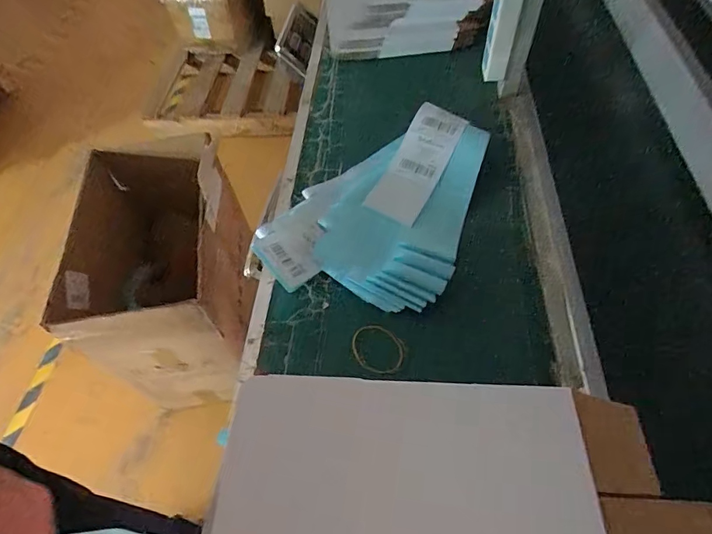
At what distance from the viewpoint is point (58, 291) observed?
2.884ft

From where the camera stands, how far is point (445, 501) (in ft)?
1.051

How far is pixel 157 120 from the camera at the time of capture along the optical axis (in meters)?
1.801

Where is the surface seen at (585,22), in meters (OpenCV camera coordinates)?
(0.392, -0.419, 0.739)

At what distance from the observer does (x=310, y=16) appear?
106.7 cm

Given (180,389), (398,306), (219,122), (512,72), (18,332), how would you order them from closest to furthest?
(398,306)
(512,72)
(180,389)
(18,332)
(219,122)

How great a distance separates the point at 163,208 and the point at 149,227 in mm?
73

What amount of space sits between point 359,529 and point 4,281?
1.722m

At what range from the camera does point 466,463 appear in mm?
317

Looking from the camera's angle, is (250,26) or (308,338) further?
(250,26)

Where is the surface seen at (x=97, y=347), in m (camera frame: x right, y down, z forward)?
(-0.526, 0.164, 0.881)

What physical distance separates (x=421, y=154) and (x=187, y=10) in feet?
5.198

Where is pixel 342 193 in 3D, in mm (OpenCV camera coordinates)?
(-20, -114, 669)

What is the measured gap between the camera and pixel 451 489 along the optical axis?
32.0 centimetres

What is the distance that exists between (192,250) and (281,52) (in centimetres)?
58.3

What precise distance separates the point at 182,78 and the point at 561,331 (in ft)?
6.514

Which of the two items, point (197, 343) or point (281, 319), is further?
point (197, 343)

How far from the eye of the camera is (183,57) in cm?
193.7

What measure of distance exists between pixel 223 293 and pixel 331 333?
0.693 metres

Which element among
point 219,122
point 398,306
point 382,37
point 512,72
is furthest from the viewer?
point 219,122

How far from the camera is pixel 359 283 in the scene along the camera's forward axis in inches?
22.20

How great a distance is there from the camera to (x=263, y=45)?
1.878 meters

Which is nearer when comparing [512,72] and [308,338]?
[308,338]
